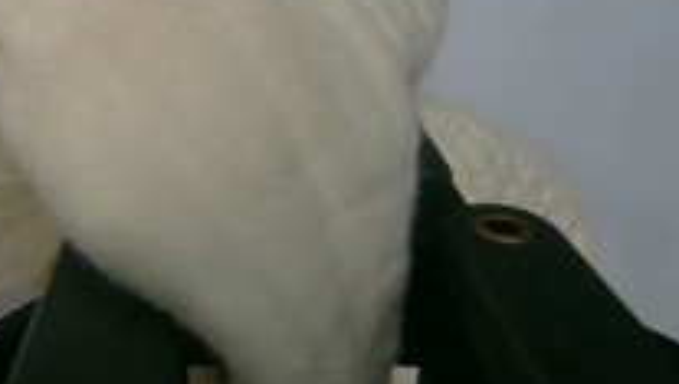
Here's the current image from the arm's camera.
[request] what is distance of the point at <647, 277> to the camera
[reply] around 24.1 cm
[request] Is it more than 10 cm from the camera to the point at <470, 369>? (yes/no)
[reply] no
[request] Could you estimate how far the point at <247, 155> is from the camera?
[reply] around 6.7 cm
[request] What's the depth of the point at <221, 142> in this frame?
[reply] around 6.6 cm
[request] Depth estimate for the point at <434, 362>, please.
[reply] around 8.0 cm
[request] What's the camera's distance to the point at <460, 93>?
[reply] around 24.0 cm
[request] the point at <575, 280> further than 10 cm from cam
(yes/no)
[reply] no
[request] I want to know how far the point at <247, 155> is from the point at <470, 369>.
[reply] around 2.9 cm
